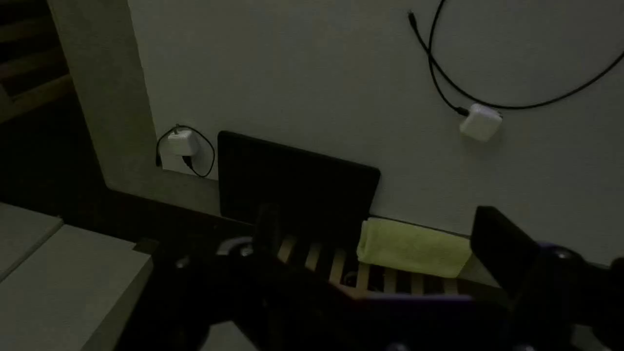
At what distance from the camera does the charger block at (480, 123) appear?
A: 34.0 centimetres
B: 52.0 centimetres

B

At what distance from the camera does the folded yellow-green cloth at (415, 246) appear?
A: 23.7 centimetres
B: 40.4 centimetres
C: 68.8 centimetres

C

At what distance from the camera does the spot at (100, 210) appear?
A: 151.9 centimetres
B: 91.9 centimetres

A

